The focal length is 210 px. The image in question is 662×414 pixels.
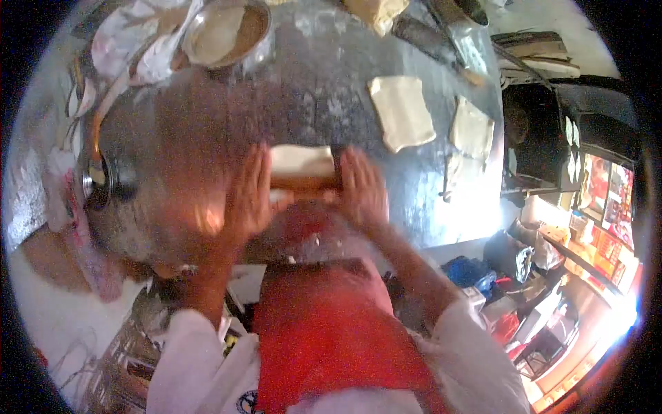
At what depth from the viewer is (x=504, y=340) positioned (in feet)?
2.630

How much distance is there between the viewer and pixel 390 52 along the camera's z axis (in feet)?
1.194

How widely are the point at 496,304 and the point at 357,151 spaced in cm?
164.3

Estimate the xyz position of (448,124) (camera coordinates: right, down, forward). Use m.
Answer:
(0.302, -0.211, 0.428)

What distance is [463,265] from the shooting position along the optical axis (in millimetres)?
1514

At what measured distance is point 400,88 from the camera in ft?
1.293

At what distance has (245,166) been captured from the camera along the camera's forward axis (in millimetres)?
370

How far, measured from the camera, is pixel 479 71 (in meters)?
0.390

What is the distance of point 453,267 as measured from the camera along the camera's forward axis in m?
1.531

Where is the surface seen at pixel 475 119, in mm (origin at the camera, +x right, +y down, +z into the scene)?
(403, -245, 427)

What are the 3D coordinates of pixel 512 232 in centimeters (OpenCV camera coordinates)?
(180.9, 21.1, 144.1)

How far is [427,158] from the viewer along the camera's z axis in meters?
0.451

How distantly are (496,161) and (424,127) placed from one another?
30.0 cm

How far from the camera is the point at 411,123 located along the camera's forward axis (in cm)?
41.6

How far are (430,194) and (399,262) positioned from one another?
0.684ft
